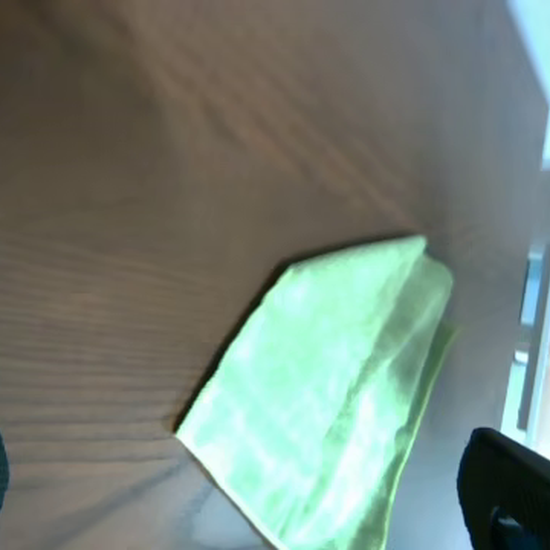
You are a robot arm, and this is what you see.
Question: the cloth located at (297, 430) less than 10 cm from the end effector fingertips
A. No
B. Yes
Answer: A. No

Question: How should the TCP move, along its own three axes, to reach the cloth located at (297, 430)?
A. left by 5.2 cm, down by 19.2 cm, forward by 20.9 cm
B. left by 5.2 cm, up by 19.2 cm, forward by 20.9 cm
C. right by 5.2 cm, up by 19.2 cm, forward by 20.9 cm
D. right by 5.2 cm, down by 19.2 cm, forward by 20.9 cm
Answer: D. right by 5.2 cm, down by 19.2 cm, forward by 20.9 cm

